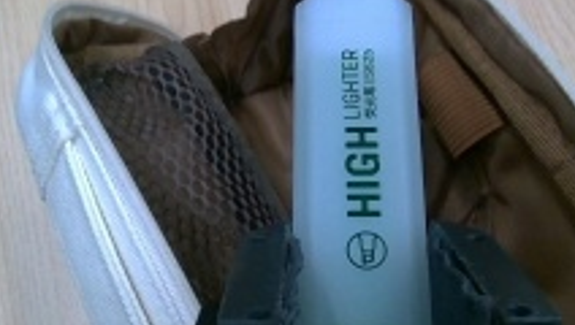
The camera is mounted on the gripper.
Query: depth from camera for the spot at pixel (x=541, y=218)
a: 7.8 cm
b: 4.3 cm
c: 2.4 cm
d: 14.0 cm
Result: d
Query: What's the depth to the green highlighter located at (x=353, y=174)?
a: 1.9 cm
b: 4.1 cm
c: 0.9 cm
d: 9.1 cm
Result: d
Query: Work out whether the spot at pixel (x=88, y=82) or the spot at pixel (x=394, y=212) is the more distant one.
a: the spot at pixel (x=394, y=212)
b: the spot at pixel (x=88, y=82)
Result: b
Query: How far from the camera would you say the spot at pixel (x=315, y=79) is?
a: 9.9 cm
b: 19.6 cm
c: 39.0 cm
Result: a
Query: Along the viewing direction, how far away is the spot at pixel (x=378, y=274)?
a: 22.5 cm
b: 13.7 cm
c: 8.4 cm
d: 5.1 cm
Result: c
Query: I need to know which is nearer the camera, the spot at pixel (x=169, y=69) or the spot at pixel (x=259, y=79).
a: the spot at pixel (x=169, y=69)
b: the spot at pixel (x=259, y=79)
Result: a
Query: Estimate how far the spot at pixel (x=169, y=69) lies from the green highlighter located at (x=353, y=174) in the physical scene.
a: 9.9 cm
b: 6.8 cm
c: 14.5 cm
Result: a
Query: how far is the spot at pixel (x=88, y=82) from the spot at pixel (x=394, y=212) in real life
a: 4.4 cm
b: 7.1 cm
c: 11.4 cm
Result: c
